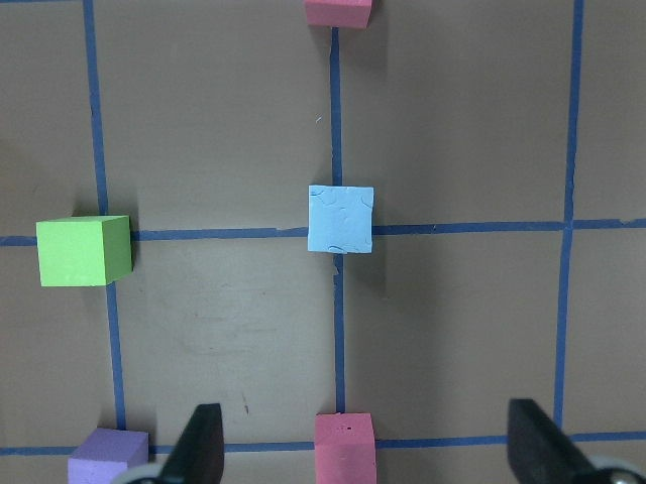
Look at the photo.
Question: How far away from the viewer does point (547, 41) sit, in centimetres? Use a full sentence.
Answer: From where the picture was taken, point (547, 41) is about 46.5 centimetres away.

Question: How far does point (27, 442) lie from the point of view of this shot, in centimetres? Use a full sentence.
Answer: In camera coordinates, point (27, 442) has a depth of 51.5 centimetres.

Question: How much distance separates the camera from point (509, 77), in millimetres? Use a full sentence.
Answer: The camera is separated from point (509, 77) by 470 millimetres.

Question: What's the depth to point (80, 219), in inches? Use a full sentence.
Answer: Point (80, 219) appears at a camera distance of 17.9 inches.

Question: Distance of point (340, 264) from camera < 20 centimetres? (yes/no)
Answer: no

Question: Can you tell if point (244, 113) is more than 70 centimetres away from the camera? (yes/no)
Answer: no

